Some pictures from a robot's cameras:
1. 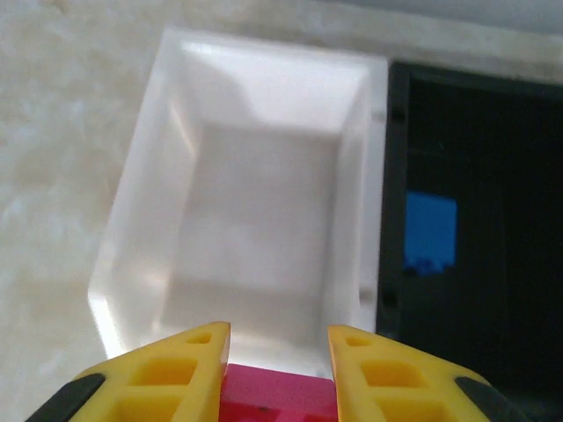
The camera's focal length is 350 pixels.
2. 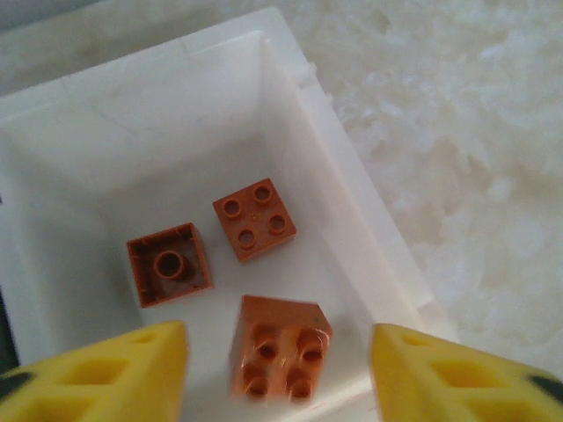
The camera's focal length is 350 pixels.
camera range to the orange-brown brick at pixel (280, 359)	12.4 centimetres.
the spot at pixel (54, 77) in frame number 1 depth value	26.2 centimetres.
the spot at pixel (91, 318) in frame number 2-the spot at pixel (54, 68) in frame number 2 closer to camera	The spot at pixel (91, 318) in frame number 2.
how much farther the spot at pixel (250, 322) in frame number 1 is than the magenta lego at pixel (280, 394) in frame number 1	13.5 centimetres.
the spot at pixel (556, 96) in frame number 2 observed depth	21.5 centimetres.
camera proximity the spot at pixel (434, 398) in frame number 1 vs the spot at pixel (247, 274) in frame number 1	The spot at pixel (434, 398) in frame number 1.
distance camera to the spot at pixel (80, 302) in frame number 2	12.4 centimetres.
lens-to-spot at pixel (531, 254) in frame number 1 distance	20.8 centimetres.
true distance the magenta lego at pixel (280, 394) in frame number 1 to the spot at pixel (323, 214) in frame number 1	16.5 centimetres.
